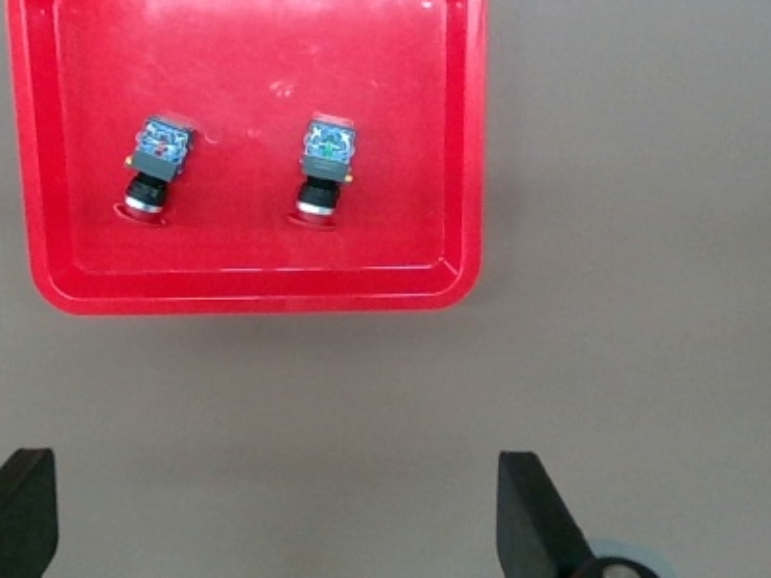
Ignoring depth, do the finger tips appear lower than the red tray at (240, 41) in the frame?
Yes.
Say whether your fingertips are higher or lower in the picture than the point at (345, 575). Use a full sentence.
In the picture, the fingertips appear higher than the point at (345, 575).
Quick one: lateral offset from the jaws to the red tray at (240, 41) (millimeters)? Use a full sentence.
The left/right displacement of the red tray at (240, 41) relative to the tool tip is 53 millimeters to the left.
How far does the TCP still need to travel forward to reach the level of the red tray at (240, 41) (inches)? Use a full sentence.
Ignoring sideways offset, the red tray at (240, 41) is ahead of the fingertips along the tool axis by 16 inches.
